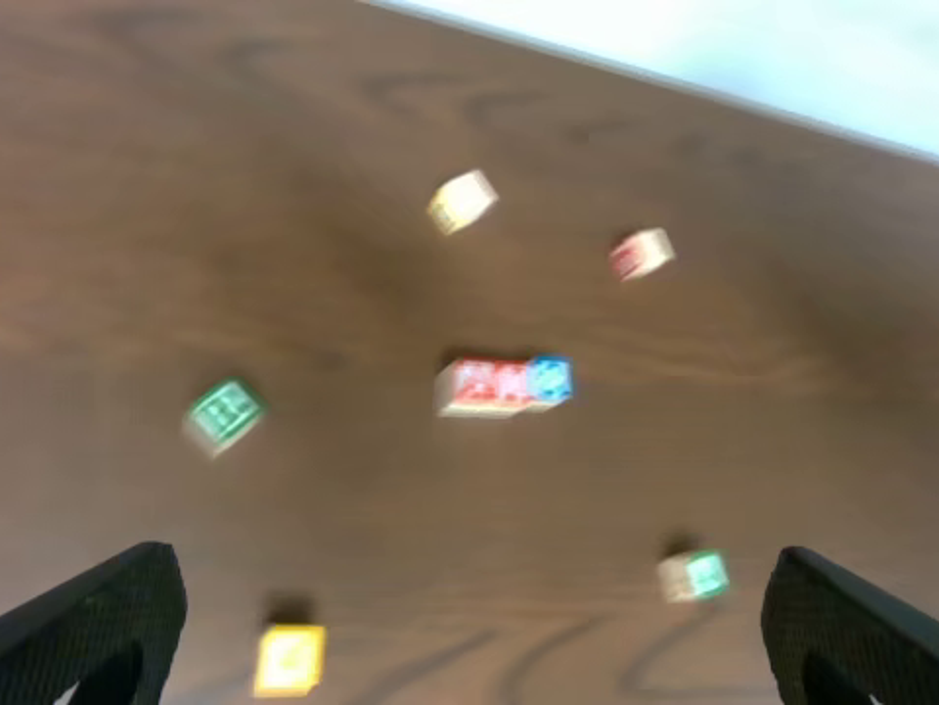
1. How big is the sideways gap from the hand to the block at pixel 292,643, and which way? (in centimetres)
left 9.8 cm
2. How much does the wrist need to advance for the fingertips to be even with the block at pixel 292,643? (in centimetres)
17.4 cm
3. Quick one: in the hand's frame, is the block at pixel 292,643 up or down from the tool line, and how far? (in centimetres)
down 22.8 cm
